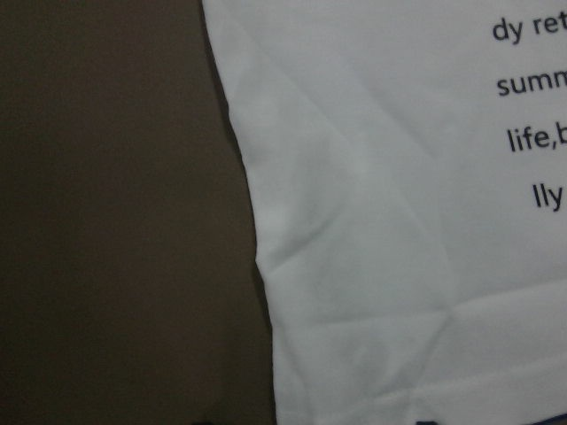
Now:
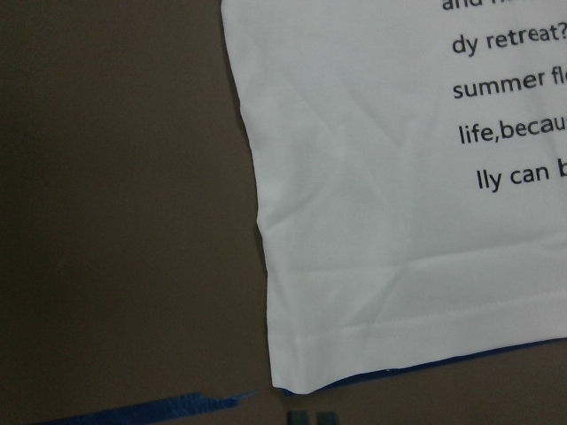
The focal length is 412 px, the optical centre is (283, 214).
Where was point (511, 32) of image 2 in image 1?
[562, 14]
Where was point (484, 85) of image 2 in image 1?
[533, 79]
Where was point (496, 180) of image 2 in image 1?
[557, 196]
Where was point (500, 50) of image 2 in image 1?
[550, 36]
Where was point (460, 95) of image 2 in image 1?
[506, 91]
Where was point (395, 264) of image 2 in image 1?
[439, 309]
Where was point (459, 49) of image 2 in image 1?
[501, 35]
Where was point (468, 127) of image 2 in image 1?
[518, 131]
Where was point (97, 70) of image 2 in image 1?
[40, 69]
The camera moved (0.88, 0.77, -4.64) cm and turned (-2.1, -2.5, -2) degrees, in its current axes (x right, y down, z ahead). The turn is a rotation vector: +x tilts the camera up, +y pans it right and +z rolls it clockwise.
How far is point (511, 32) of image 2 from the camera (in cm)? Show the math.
Same point in image 1: (562, 14)
Lens distortion: small
Without the rotation = (562, 14) rotated by (2.1, 2.5, 2) degrees = (602, -1)
Shift in x = 602 - 511 = 91 px
Pixels from centre = 602 - 283 = 319 px
Depth = (focal length * move right - pixels from centre * move ahead) / shift = (412 * 0.88 - 319 * (-4.64)) / 91 = (362.56 - (-1480.16)) / 91 = 1842.72 / 91 = 20.2 cm
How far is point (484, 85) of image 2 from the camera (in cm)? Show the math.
Same point in image 1: (533, 79)
Lens distortion: small
Without the rotation = (533, 79) rotated by (2.1, 2.5, 2) degrees = (567, 67)
Shift in x = 567 - 484 = 83 px
Pixels from centre = 567 - 283 = 284 px
Depth = (focal length * move right - pixels from centre * move ahead) / shift = (412 * 0.88 - 284 * (-4.64)) / 83 = (362.56 - (-1317.76)) / 83 = 1680.32 / 83 = 20.2 cm
